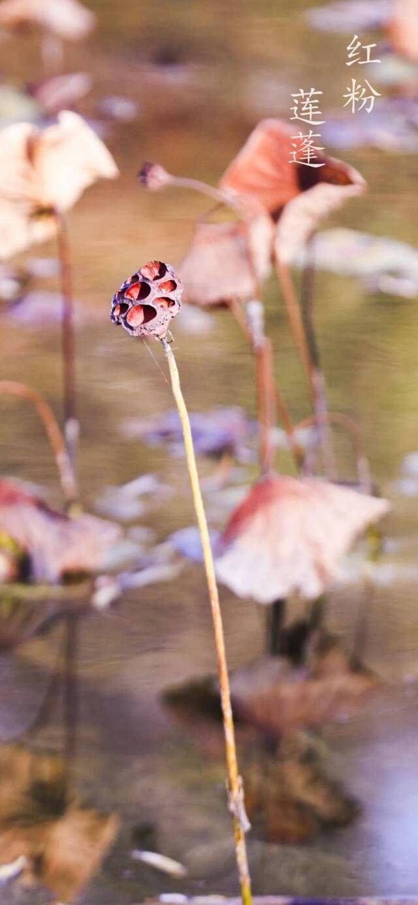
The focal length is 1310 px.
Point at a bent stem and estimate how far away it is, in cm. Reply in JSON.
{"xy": [68, 341], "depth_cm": 157.8}
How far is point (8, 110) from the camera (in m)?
1.581
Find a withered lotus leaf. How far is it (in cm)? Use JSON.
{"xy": [292, 537], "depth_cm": 154.4}
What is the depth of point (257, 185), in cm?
156.0
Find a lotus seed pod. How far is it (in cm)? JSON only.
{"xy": [148, 300], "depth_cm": 109.3}
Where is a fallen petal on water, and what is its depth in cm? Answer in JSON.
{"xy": [160, 862], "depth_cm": 151.2}
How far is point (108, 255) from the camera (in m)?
1.572
